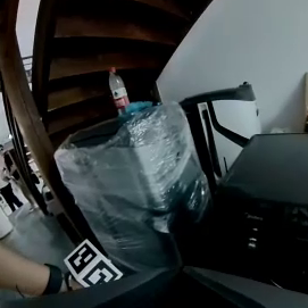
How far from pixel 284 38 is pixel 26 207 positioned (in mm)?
5103

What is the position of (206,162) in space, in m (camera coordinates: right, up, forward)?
(0.401, -0.065, 1.288)

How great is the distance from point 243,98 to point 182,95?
843 millimetres

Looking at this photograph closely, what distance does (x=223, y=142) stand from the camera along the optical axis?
3.867ft

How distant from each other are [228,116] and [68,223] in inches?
64.85

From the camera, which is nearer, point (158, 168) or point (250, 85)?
point (158, 168)

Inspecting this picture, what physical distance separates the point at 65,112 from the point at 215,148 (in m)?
1.299

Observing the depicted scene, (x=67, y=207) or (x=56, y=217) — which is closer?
(x=67, y=207)

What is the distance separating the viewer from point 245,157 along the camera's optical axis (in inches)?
21.62

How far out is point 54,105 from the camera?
3.970ft

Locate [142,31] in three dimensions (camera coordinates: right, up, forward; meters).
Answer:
(-0.115, 0.945, 1.234)

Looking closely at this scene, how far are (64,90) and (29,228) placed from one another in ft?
8.961

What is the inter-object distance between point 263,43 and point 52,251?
3083mm

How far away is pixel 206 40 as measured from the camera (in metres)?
1.438

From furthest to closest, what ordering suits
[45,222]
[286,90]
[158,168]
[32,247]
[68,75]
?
[45,222]
[32,247]
[286,90]
[68,75]
[158,168]

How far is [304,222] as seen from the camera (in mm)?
251

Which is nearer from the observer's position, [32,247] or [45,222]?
[32,247]

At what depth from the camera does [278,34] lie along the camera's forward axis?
3.516 feet

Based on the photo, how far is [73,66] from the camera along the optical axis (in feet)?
3.599

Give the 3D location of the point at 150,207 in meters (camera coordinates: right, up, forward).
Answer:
(-0.018, -0.215, 0.678)

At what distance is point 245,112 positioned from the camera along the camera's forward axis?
109.0 centimetres

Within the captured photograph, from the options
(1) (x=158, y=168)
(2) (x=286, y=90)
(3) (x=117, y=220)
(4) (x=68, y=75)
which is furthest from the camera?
(2) (x=286, y=90)

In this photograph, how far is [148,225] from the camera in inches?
27.44
